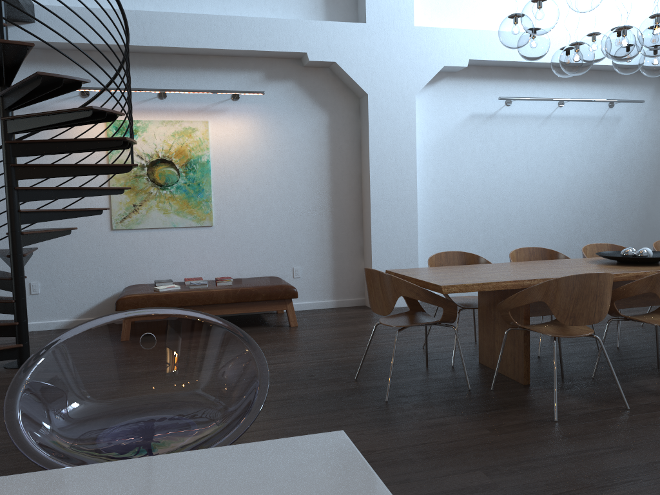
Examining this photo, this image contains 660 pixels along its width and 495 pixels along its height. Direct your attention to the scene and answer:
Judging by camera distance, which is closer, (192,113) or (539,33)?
(539,33)

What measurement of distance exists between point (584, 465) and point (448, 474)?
25.8 inches

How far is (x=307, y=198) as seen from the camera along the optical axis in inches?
271

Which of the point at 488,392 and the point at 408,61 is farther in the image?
the point at 408,61

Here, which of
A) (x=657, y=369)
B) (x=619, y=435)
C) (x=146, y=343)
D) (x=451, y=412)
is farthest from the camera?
(x=146, y=343)

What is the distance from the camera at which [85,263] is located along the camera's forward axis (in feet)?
20.6

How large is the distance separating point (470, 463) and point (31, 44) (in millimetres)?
3797

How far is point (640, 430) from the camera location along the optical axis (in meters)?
3.09

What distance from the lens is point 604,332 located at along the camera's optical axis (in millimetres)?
3960

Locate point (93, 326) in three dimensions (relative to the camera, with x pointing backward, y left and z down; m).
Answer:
(-1.36, 0.56, 0.19)

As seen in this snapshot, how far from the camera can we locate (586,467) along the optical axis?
2.68m

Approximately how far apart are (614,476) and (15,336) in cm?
449

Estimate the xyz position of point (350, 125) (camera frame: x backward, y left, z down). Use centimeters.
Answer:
(-696, -25, -149)

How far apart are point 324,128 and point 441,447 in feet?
15.4

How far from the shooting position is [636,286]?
3587mm

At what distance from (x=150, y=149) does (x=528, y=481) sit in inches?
206

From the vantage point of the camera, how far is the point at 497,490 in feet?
8.17

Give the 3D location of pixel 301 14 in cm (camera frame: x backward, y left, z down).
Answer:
(-672, 34, -274)

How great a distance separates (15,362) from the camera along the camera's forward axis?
15.9 feet

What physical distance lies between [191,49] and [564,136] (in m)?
4.97

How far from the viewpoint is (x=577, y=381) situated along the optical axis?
3947mm

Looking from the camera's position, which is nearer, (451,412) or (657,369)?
(451,412)

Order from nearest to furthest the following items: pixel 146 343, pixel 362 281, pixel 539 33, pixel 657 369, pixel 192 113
pixel 539 33 → pixel 657 369 → pixel 146 343 → pixel 192 113 → pixel 362 281
